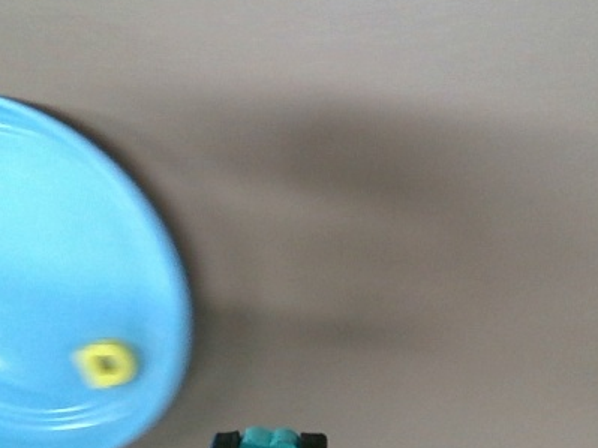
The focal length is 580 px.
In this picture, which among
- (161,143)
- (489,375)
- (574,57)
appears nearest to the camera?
(574,57)

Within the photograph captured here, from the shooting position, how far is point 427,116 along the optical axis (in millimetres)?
250

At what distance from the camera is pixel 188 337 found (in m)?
0.298

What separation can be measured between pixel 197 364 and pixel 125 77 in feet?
0.483

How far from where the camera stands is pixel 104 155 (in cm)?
27.1

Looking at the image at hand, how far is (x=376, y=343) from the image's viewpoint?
28.8 centimetres

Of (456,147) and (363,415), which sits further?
(363,415)

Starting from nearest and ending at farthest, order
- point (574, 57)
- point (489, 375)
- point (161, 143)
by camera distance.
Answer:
point (574, 57) → point (161, 143) → point (489, 375)

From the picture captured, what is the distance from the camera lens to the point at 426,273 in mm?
273

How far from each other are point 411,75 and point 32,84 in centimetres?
16.8

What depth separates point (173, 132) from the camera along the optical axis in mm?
264

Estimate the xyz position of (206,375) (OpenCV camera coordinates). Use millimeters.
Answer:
(-49, 80, 305)

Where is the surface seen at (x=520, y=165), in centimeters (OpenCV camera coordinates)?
(9.6, -2.5, 25.2)

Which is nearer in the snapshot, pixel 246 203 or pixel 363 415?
pixel 246 203

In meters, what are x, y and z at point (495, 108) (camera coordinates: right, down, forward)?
(0.083, -0.049, 0.246)

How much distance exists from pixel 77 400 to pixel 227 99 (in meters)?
0.182

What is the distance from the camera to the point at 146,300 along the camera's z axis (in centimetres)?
28.6

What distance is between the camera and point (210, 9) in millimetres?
246

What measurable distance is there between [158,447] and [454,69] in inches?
9.95

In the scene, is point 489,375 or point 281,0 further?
point 489,375

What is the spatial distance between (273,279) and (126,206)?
0.077 metres

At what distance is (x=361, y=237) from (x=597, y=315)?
11.8 cm

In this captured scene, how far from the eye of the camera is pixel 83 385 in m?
0.307
